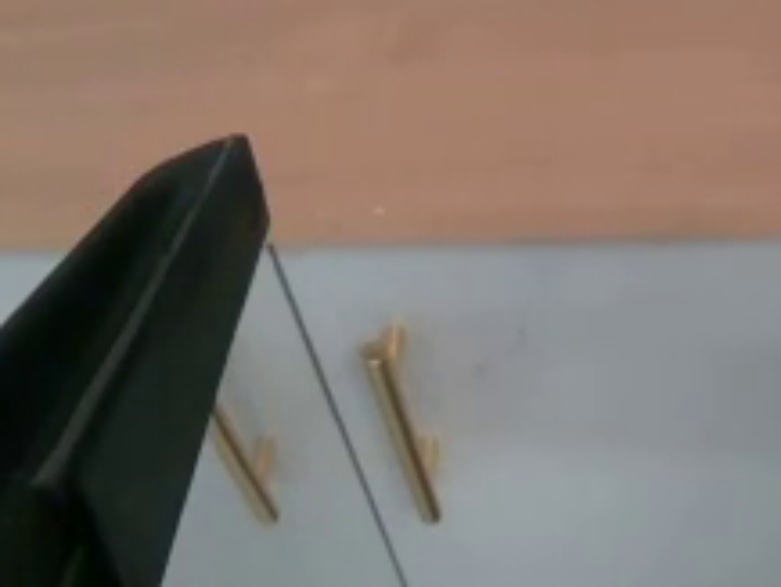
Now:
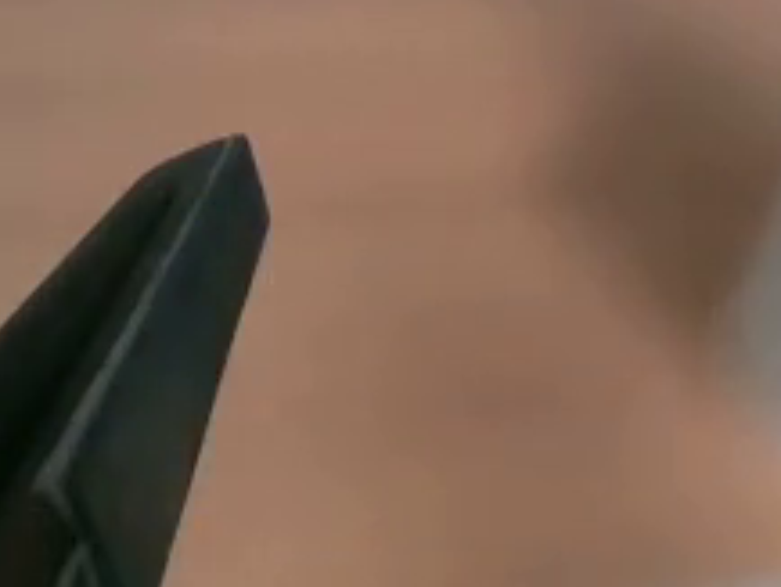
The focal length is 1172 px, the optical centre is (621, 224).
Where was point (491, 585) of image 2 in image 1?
out of view
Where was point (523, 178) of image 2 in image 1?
out of view
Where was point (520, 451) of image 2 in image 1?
out of view
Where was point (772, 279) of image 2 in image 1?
out of view
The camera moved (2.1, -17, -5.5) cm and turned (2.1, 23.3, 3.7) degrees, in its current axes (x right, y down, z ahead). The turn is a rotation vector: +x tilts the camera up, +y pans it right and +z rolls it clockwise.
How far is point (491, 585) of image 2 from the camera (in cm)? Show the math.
In image 1: out of view, so can't triangulate
Depth by eye ≈ 51.9 cm
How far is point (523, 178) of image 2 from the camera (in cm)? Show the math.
In image 1: out of view, so can't triangulate
Depth by eye ≈ 71.7 cm
